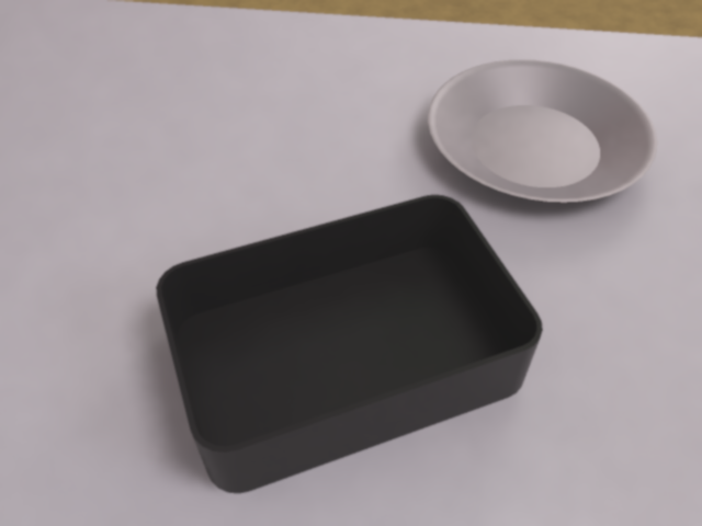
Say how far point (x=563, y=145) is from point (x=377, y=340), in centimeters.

25 cm

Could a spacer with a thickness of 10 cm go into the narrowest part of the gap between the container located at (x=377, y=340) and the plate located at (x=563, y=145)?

no

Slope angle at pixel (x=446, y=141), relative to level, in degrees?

31°

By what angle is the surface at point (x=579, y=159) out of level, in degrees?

0°

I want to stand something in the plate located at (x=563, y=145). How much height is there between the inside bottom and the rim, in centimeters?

2 cm

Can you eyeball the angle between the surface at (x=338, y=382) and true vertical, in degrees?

90°

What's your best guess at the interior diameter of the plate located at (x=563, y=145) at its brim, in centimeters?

18 cm

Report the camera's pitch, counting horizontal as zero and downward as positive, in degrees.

50°

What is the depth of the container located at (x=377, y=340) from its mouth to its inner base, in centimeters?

5 cm

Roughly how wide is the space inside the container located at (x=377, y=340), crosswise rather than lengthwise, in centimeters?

13 cm

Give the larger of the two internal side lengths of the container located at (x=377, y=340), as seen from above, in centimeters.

20 cm

